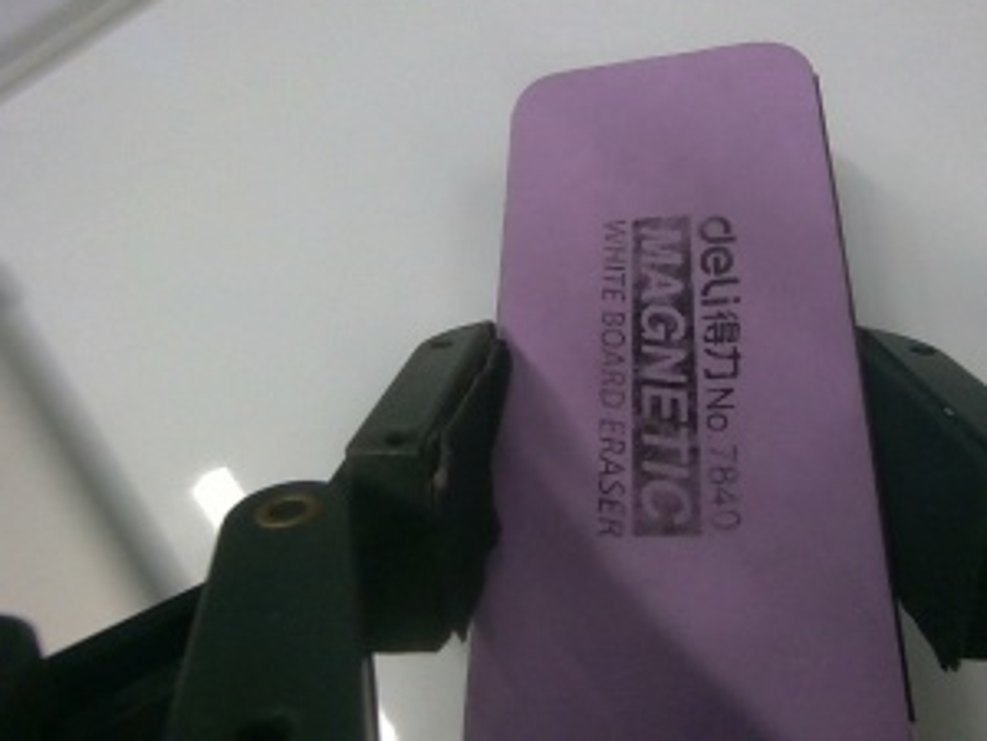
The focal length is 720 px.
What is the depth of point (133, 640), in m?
0.061
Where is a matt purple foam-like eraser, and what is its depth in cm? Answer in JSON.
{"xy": [685, 620], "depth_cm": 7.5}
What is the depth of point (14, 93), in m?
0.183
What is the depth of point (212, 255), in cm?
15.6
